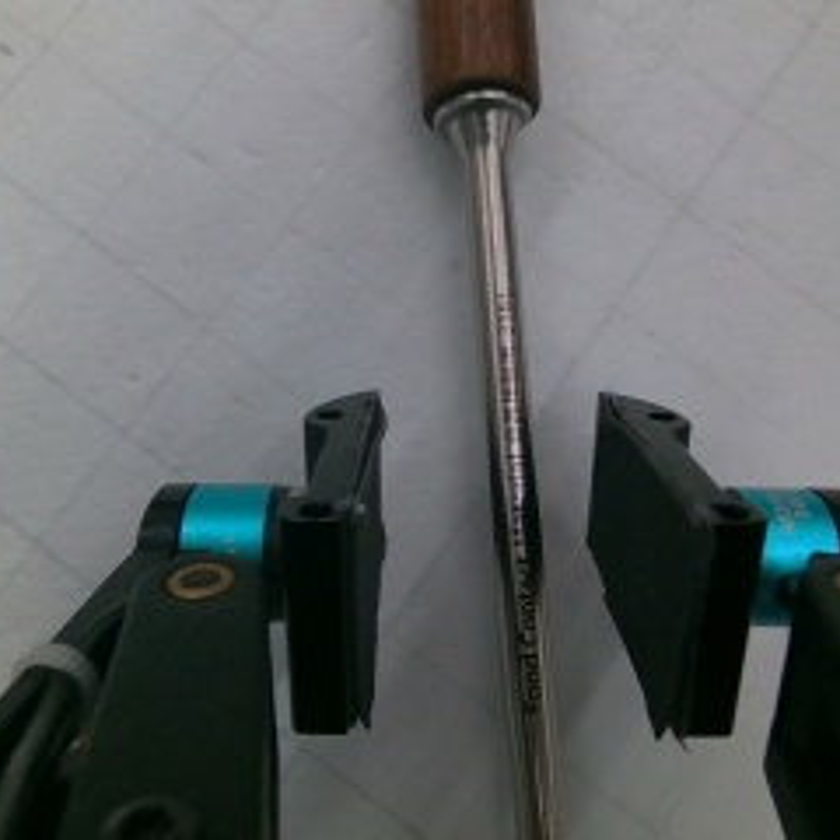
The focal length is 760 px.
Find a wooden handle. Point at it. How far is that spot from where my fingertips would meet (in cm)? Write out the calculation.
Where the fingertips would meet: at (481, 469), depth ≈ 11.4 cm
Wooden handle: at (460, 43), depth ≈ 10.3 cm
Forward = object depth - fingertip depth = 10.3 - 11.4 = -1.1 cm
Right of the fingertips ≈ -0.4 cm
Down from the fingertips ≈ -5.8 cm
Straight-line distance = √(forward² + right² + down²) = √((-1.1)² + (-0.4)² + (-5.8)²) = 5.9 cm
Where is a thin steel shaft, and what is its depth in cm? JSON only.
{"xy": [481, 120], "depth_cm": 10.5}
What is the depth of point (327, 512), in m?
0.07
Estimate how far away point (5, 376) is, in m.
0.11
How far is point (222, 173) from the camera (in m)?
0.12
